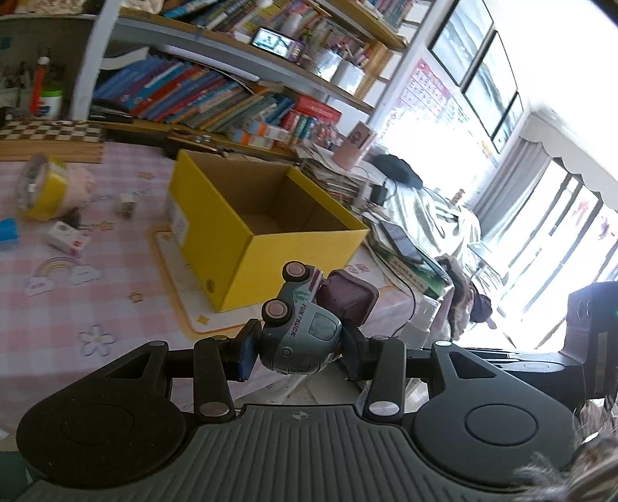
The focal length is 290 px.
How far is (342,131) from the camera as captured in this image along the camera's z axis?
3.845 ft

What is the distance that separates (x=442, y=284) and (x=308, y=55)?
28.73 inches

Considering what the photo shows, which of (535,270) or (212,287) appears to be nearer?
(212,287)

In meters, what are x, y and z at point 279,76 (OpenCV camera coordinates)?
(-0.066, -0.617, 0.849)

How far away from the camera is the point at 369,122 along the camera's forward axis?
38.04 inches

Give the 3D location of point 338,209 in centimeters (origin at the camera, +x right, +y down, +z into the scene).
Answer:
(6.6, -8.0, 47.1)

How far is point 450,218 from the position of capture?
2220 millimetres

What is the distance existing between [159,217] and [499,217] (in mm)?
3881

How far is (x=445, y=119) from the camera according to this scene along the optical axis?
1661 mm

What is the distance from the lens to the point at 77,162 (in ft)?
1.377

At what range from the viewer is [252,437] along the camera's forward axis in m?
0.051

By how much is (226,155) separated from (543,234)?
3.992 metres

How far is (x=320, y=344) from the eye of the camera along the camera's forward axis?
0.401ft

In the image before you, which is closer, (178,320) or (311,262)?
(178,320)

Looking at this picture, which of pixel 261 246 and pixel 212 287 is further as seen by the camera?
pixel 212 287

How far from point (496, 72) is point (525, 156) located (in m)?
1.722

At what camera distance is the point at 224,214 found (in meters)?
0.302

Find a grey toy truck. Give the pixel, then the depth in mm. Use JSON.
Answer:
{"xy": [299, 328], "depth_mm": 123}
